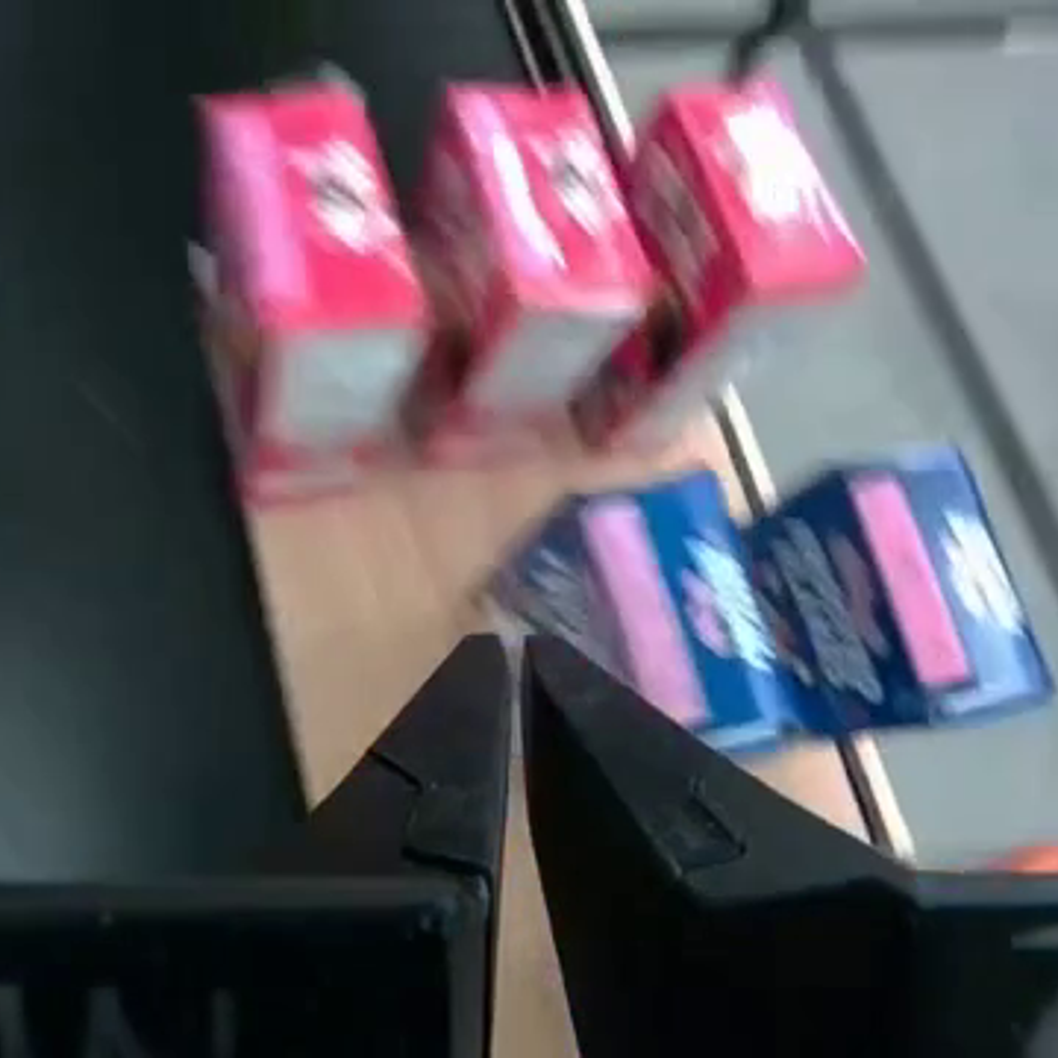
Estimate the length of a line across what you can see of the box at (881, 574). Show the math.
Real span: about 6.9 cm
Edges: (841, 469), (938, 722)
Apparent span = sqrt((938 - 841)^2 + (722 - 469)^2) = 271 px
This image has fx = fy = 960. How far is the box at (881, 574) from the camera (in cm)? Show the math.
Distance from the camera = focal length * real span / apparent span = 960 * 6.9 / 271 = 24.4 cm
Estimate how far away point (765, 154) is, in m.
0.287
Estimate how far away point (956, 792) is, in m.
1.347
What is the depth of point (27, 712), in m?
0.346
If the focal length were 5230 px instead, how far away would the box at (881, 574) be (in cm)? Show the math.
Distance from the camera = focal length * real span / apparent span = 5230 * 6.9 / 271 = 133.2 cm
